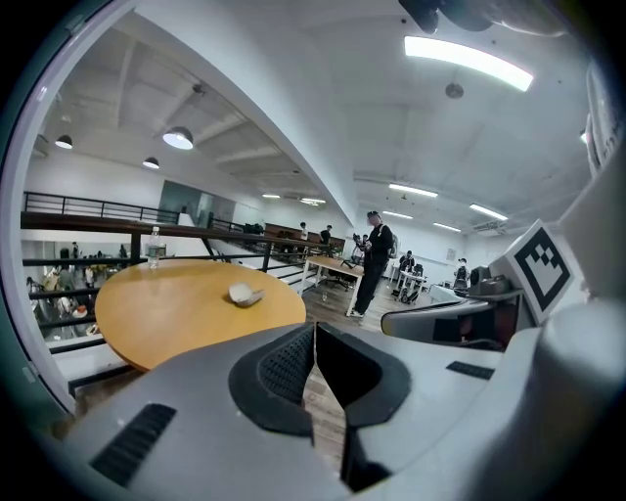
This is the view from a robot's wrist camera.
The camera is separated from pixel (x=234, y=147) by 400cm.
For pixel (x=288, y=119) versus pixel (x=344, y=159), the deeper object is pixel (x=344, y=159).
The direct distance between pixel (x=344, y=159) and pixel (x=234, y=147) works out to 367cm.
Weighing pixel (x=370, y=214) against pixel (x=406, y=271) for camera distance, the nearer is pixel (x=370, y=214).
The distance between the camera and pixel (x=206, y=178) comes out to 489cm.
The range from the camera to pixel (x=300, y=310) is 69cm.
Pixel (x=300, y=310) and pixel (x=370, y=214) are 225cm apart.
